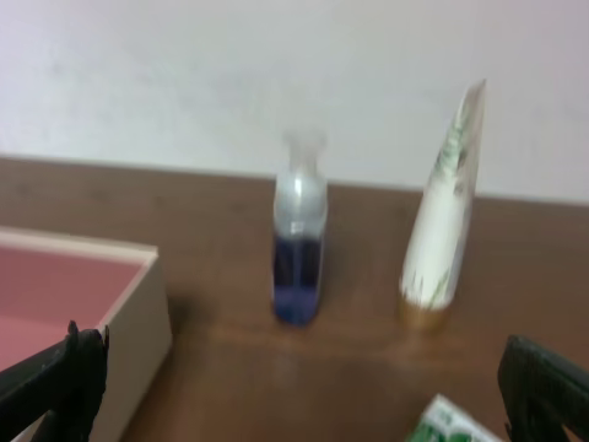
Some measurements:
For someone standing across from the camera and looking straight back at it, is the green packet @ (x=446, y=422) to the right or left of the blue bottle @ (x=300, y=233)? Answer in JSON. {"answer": "left"}
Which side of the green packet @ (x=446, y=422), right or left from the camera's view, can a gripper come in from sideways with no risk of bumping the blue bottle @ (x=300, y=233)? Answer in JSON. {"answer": "right"}
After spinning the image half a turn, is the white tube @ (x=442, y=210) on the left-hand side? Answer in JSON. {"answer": "yes"}
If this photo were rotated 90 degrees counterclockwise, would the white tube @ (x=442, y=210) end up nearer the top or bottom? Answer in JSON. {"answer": "top"}
